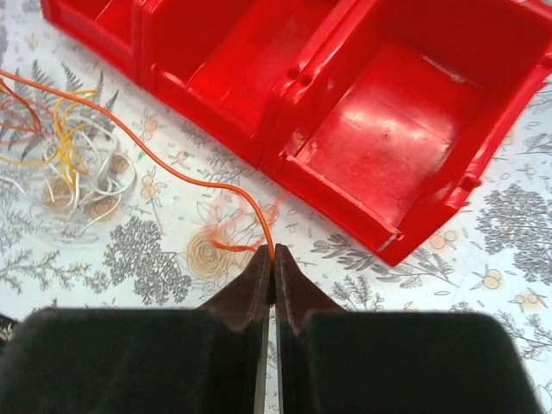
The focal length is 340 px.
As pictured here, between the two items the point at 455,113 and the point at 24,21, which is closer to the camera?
the point at 455,113

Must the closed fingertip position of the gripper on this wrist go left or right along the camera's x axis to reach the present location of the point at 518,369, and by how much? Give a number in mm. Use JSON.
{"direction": "right", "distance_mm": 24}

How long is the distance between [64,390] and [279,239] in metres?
0.244

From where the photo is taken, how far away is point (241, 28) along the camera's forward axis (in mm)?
305

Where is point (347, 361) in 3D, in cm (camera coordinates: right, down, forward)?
(0.7, 1.4, 3.1)

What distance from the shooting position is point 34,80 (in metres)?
0.323

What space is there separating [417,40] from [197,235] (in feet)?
0.793

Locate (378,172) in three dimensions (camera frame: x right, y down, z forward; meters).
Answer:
(0.082, -0.031, 0.271)

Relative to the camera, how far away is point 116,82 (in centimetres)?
31.3

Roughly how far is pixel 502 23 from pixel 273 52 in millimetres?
171

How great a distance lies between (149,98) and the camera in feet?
1.005

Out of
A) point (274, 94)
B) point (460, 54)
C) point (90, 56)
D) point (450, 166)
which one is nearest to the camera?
point (274, 94)

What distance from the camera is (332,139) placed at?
27.9cm

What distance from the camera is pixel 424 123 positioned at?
274mm

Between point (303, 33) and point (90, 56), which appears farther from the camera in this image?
point (90, 56)

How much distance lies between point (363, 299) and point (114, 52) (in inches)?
10.98

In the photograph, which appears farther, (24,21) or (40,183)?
(24,21)

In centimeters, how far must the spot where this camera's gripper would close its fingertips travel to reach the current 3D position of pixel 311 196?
9.9

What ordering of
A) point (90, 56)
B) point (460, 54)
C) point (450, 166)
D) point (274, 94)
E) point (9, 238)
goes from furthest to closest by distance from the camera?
point (90, 56) > point (9, 238) > point (460, 54) > point (450, 166) > point (274, 94)

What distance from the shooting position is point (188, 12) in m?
0.254

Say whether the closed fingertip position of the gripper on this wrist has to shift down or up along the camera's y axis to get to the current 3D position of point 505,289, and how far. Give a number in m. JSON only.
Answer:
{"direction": "down", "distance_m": 0.039}

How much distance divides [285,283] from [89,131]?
287 millimetres

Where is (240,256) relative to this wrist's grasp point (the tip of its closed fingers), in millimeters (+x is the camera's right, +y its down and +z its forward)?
(-28, 18, 124)

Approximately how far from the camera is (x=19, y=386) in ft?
0.098

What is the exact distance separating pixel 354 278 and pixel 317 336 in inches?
9.38

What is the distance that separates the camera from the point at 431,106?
27.6cm

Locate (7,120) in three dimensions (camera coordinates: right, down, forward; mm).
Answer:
(-256, -86, 318)
